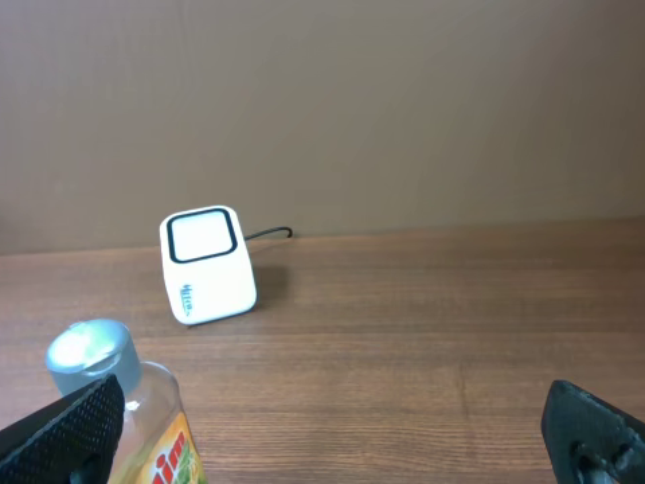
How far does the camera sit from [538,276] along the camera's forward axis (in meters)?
0.478

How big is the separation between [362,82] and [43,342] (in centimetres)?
46.3

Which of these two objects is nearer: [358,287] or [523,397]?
[523,397]

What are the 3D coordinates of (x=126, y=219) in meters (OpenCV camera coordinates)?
(-0.292, -0.033, 0.658)

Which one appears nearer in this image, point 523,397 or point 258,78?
point 523,397

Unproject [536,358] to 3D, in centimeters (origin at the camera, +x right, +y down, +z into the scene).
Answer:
(18.3, 9.9, 36.5)

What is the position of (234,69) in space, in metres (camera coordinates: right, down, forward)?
(-0.109, -0.215, 0.544)

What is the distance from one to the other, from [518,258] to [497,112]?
183 mm

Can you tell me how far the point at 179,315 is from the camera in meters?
0.454

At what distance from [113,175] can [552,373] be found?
1.953ft

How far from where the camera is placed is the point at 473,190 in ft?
1.909

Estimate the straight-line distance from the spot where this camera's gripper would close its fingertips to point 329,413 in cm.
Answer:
26.1

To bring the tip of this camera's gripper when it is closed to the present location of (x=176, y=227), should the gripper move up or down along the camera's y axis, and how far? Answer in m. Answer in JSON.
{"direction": "up", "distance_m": 0.051}

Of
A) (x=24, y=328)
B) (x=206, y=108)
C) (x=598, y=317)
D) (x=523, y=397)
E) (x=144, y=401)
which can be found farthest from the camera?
(x=206, y=108)

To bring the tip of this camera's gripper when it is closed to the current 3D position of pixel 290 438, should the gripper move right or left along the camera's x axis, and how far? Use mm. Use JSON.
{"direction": "left", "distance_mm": 25}

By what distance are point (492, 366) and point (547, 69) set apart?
0.362 meters

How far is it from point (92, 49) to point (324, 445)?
54.2cm

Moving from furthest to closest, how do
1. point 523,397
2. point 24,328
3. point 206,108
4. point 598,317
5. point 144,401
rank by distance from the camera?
1. point 206,108
2. point 24,328
3. point 598,317
4. point 523,397
5. point 144,401

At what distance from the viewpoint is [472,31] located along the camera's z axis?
19.51 inches

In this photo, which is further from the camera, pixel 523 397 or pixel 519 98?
pixel 519 98

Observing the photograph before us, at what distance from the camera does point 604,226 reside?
1.863 feet

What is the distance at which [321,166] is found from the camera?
0.588 meters

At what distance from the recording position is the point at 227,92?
55.8cm

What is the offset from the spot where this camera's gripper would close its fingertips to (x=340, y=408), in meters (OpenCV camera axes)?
(0.012, 0.095, 0.245)

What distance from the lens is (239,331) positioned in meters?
0.447

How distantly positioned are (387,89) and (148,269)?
393 mm

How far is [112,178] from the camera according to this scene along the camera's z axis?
62.9 centimetres
